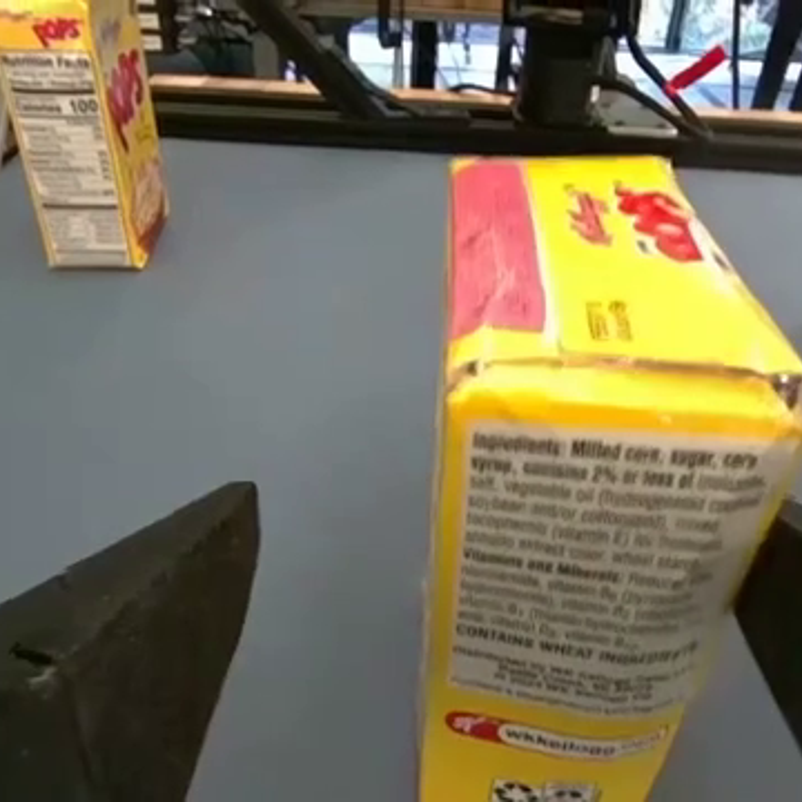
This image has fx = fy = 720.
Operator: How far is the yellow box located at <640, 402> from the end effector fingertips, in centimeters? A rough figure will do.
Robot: 4
